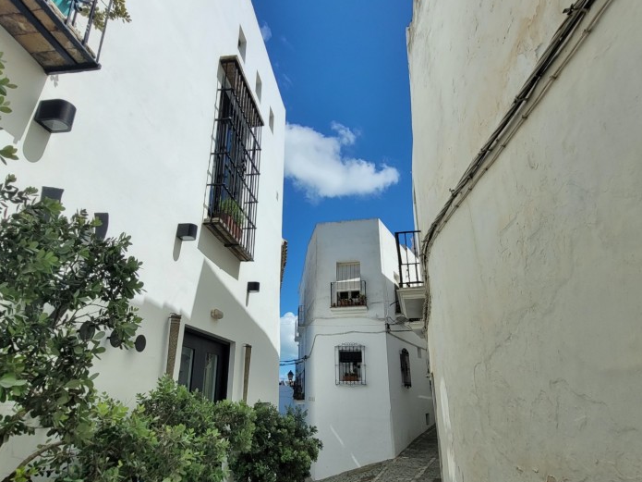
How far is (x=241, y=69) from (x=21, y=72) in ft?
12.9

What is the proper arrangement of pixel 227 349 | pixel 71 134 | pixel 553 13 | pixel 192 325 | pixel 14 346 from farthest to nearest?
1. pixel 227 349
2. pixel 192 325
3. pixel 71 134
4. pixel 553 13
5. pixel 14 346

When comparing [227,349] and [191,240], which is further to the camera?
[227,349]

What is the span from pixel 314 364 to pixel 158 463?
1091cm

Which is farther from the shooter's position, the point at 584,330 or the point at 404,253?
the point at 404,253

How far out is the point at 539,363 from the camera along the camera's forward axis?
80.1 inches

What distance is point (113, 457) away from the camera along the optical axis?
2.21 m

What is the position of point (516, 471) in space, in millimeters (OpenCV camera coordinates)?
(1088, 1287, 2280)

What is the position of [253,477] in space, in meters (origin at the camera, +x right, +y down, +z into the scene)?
(-0.85, 2.98, 5.05)

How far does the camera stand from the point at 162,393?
10.4ft

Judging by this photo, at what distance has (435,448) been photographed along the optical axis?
12.8 m

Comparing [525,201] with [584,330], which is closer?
[584,330]

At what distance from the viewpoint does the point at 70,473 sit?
2.18 meters

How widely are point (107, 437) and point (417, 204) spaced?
5858mm

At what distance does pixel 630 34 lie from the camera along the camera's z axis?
5.00 ft

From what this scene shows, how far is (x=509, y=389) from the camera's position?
2409 millimetres

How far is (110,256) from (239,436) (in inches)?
99.8

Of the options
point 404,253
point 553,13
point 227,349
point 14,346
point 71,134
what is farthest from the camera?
point 404,253

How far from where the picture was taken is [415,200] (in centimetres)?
814

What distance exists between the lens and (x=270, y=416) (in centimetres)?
552

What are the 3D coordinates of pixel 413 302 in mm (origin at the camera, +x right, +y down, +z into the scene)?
(1894, 1284, 8601)

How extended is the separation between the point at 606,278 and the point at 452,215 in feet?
7.33

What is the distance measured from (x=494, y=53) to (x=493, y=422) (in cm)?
238
